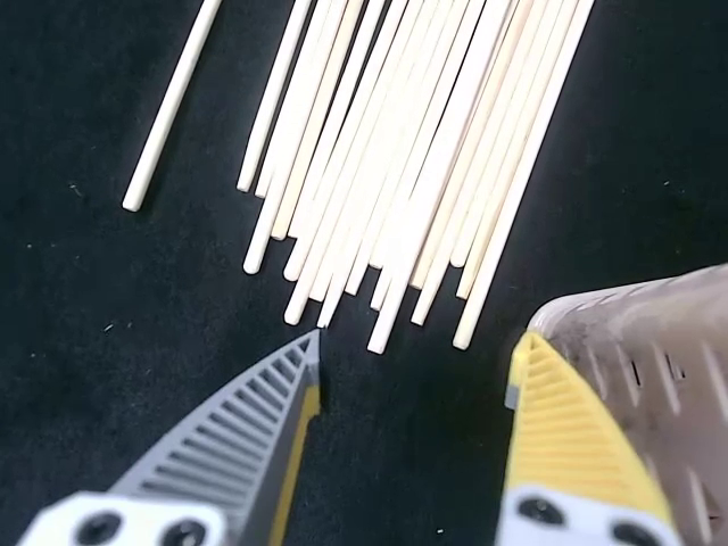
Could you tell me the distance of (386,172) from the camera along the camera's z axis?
0.632ft

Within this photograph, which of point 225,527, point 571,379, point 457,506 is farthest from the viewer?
point 457,506

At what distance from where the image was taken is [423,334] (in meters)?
0.185

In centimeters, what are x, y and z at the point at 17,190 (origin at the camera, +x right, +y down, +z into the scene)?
(-12.3, -2.8, 19.2)

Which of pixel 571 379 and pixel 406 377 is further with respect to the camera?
pixel 406 377

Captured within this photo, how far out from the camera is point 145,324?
0.601ft

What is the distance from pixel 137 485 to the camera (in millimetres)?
82

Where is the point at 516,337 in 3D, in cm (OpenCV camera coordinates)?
(5.9, 2.6, 18.6)

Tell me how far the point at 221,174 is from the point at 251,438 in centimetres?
12.3

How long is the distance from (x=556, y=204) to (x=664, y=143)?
0.049 metres

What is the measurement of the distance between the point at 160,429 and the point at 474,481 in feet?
0.358

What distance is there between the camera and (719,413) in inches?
3.68

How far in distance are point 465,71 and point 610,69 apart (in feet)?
0.189

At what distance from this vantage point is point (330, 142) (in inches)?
7.62

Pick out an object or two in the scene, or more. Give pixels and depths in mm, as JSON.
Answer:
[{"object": "chopsticks", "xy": [387, 171], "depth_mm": 193}]

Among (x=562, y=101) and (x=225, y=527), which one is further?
(x=562, y=101)

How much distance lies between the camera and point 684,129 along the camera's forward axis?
0.200 m

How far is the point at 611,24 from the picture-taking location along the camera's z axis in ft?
0.675
